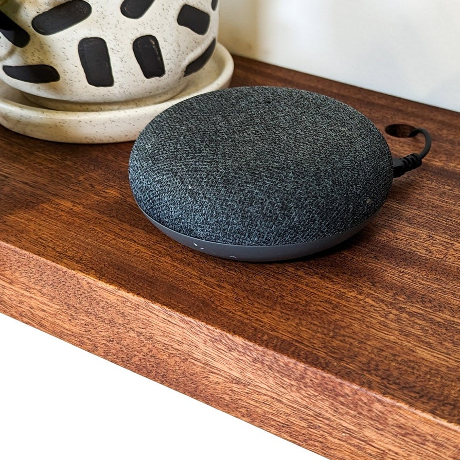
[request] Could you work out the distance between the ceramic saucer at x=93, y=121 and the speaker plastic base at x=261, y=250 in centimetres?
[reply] 12.2
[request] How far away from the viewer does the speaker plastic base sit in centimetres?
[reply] 41.1
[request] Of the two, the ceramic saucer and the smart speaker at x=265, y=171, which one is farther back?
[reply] ceramic saucer
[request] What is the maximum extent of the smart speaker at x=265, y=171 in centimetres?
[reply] 10.9
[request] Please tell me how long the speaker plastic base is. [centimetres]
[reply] 8.8
